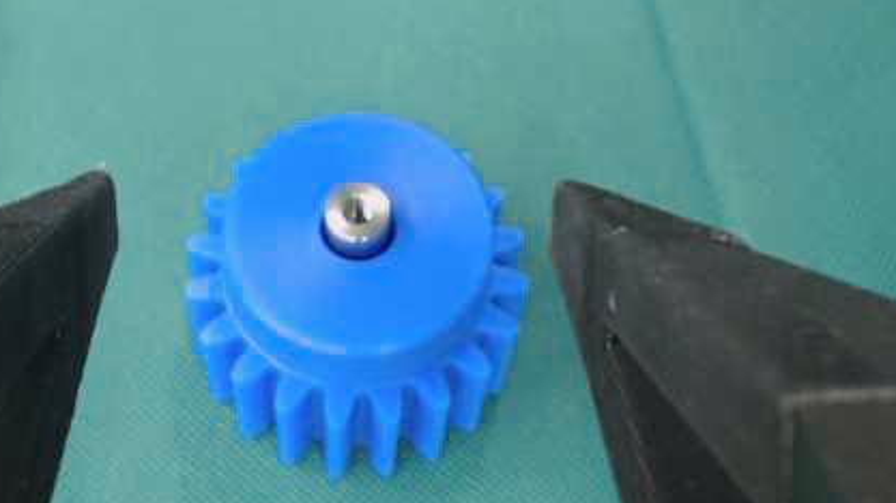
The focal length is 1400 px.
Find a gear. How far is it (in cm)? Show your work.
Position in the image: (357, 293)
Endpoints: (188, 295), (527, 295)
Size in pixels = 527 − 188 = 339 px
Physical size ≈ 6.3 cm
Distance from the camera = focal length × physical size ÷ size in pixels = 1400 × 6.3 ÷ 339 = 26.0 cm
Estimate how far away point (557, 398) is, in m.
0.281
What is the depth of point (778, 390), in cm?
10.0
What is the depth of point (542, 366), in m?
0.285
